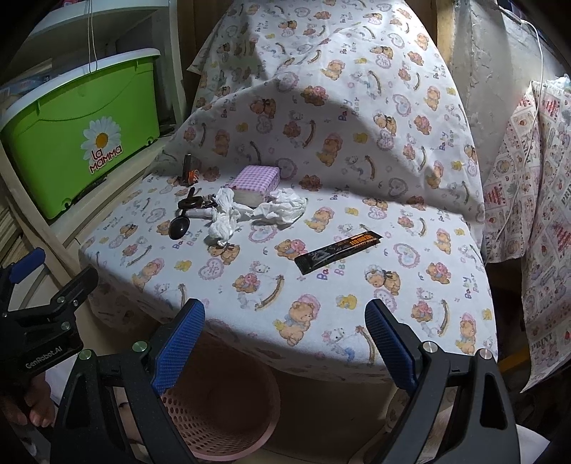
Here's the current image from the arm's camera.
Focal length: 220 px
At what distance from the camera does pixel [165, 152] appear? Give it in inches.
12.7 inches
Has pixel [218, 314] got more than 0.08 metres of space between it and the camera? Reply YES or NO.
YES
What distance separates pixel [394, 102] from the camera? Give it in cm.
23.2 centimetres
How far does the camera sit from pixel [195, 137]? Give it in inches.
11.9 inches
